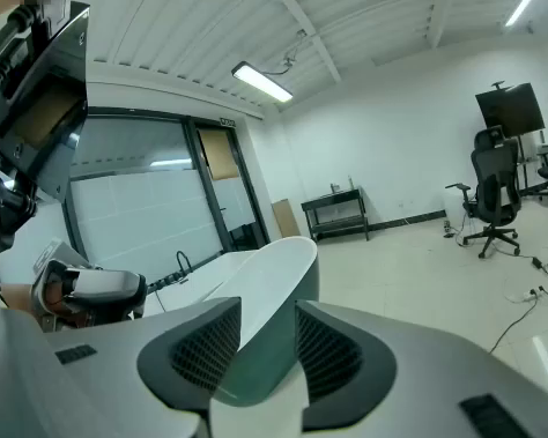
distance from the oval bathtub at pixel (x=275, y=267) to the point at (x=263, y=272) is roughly 0.1 m
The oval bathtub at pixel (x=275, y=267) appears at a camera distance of 1.5 m.
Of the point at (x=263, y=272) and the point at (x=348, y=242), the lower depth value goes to the point at (x=263, y=272).
